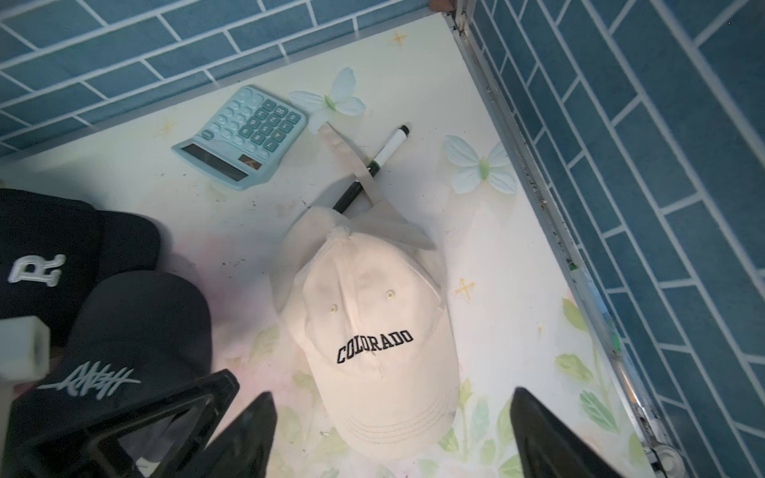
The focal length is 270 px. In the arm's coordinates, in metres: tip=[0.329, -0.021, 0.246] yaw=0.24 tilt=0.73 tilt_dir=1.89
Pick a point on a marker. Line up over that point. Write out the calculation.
Marker: at (389, 144)
Spot straight below the gripper: (399, 351)
Gap right in the image ≈ -0.014 m
Gap up in the image ≈ 0.256 m
Image right, in the arm's axes = (cos(yaw), sin(yaw)) = (cos(0.24), sin(0.24)) = (0.971, 0.238)
Image up, in the arm's axes = (-sin(yaw), cos(yaw)) = (-0.238, 0.971)
Move = gap right * image right + gap up * image up = -0.014 * (0.971, 0.238) + 0.256 * (-0.238, 0.971) = (-0.075, 0.245) m
Goal = tip + move = (0.329, -0.021) + (-0.075, 0.245) = (0.254, 0.224) m
Distance to move = sqrt((-0.075)^2 + 0.245^2) = 0.256 m
Lined up to begin with (within 0.02 m)? 0.256 >= 0.02, so no
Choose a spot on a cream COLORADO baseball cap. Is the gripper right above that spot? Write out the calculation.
Cream COLORADO baseball cap: at (373, 331)
Spot straight below the gripper: (399, 351)
Gap right in the image ≈ -0.026 m
Gap up in the image ≈ 0.018 m
Image right, in the arm's axes = (cos(yaw), sin(yaw)) = (cos(0.24), sin(0.24)) = (0.971, 0.238)
Image up, in the arm's axes = (-sin(yaw), cos(yaw)) = (-0.238, 0.971)
Move = gap right * image right + gap up * image up = -0.026 * (0.971, 0.238) + 0.018 * (-0.238, 0.971) = (-0.030, 0.011) m
Goal = tip + move = (0.329, -0.021) + (-0.030, 0.011) = (0.299, -0.010) m
Distance to move = sqrt((-0.030)^2 + 0.011^2) = 0.032 m
Lined up (within 0.02 m)? 0.032 >= 0.02, so no
